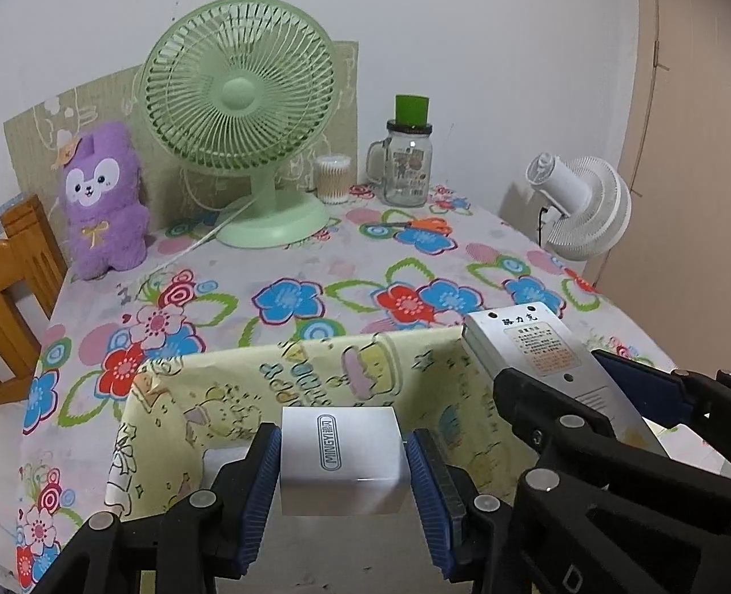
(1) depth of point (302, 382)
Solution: Depth: 188 mm.
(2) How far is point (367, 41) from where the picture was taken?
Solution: I'd say 503 mm.
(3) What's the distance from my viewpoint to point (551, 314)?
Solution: 151 mm.
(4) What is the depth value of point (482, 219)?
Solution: Close to 561 mm.
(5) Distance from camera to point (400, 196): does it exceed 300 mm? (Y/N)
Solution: Y.
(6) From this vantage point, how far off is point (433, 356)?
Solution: Its depth is about 197 mm.
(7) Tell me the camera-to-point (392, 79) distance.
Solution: Around 569 mm.
